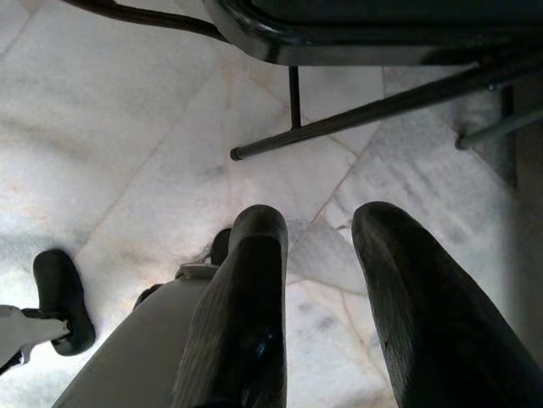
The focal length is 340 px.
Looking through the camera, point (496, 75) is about 28cm away.
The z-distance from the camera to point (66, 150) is 62cm.
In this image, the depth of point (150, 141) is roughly 63cm.
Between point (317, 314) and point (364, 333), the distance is 10cm.
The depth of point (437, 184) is 67cm.
